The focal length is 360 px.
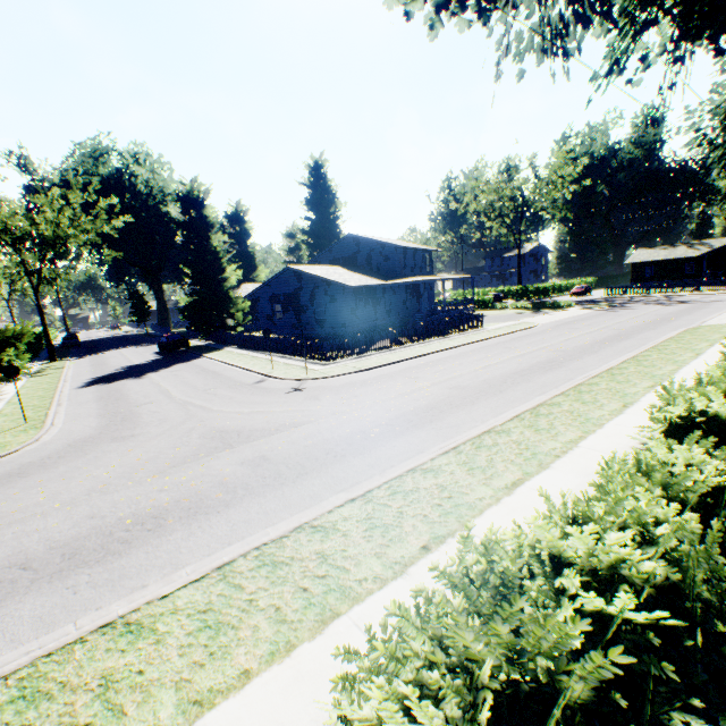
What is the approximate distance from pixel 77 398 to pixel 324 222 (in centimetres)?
4671

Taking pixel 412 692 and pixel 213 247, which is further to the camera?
pixel 213 247

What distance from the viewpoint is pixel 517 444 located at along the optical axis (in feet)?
27.5

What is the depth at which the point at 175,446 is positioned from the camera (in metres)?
10.5

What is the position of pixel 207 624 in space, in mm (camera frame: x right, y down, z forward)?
(-1893, 3174, 4406)

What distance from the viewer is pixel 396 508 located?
6.36 metres

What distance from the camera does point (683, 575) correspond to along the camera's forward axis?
3.62m

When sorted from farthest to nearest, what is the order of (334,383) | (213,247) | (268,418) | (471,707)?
(213,247) > (334,383) > (268,418) > (471,707)

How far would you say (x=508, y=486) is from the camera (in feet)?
22.0

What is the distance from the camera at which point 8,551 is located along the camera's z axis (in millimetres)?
6352

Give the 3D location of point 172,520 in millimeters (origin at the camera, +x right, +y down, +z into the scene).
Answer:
(-3580, 2960, 6840)

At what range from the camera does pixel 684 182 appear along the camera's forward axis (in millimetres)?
78250

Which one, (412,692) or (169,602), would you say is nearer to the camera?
(412,692)

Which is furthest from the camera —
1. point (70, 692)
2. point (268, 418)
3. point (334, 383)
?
point (334, 383)

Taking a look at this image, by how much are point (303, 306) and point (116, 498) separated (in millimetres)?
25790

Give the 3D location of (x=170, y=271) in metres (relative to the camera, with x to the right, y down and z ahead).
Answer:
(-34.23, -16.26, 64.62)

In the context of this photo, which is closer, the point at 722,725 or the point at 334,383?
the point at 722,725

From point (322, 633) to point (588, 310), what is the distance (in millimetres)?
39341

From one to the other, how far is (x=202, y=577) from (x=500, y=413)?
28.1 feet

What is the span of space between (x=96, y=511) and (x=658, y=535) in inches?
368

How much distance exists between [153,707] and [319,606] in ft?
5.96

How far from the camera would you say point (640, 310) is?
31766 mm

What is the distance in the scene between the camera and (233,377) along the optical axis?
64.8 feet
